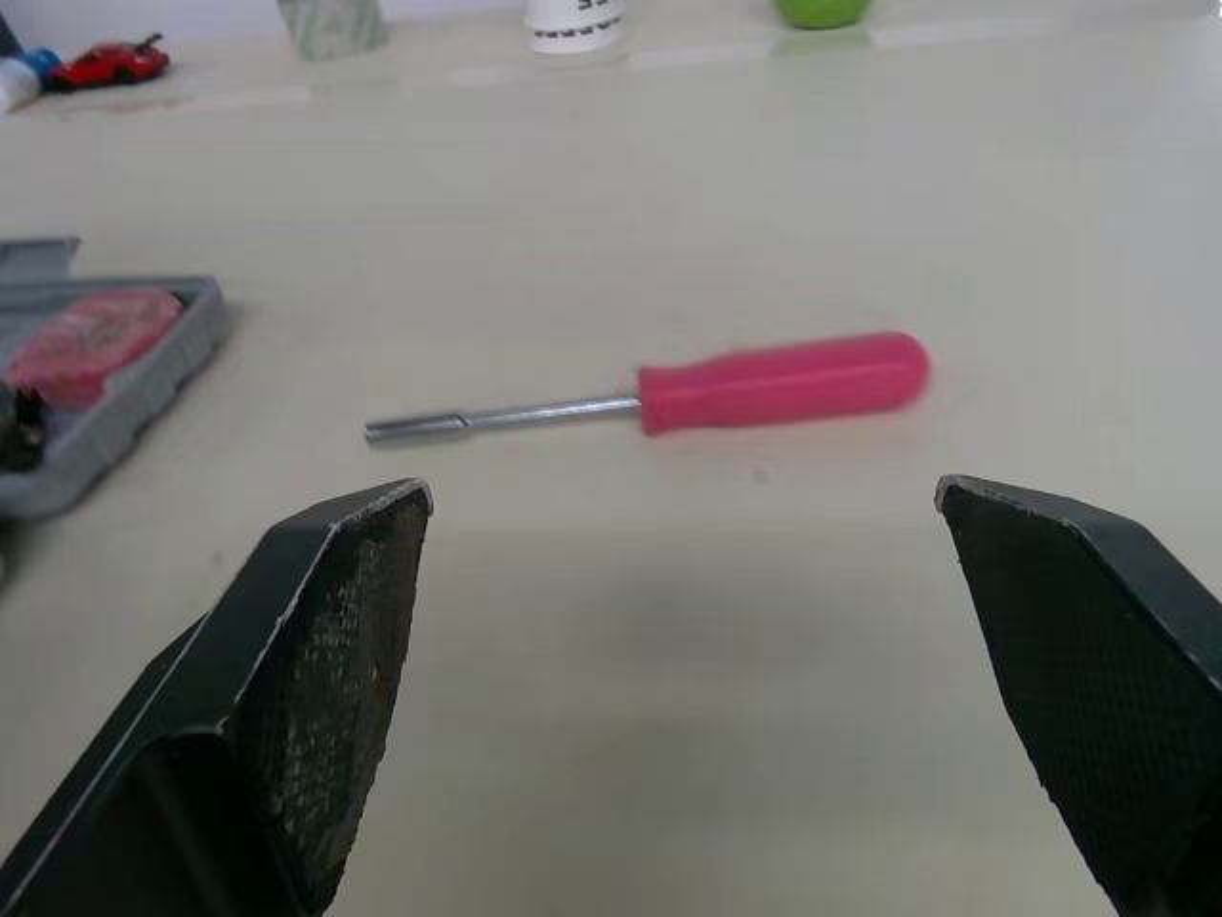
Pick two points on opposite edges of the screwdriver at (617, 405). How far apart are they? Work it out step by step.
Real span ≈ 17.3 cm
Endpoints: (367, 438), (928, 365)
Span in pixels = √((928 - 367)² + (438 - 365)²) = 566 px
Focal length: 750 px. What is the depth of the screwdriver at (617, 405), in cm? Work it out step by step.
Distance from the camera = focal length · real span / span in pixels = 750 · 17.3 / 566 = 22.9 cm
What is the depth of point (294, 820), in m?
0.062
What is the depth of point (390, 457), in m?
0.239
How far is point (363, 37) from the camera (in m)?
0.646
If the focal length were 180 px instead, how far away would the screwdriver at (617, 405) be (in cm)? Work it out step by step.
Distance from the camera = focal length · real span / span in pixels = 180 · 17.3 / 566 = 5.5 cm
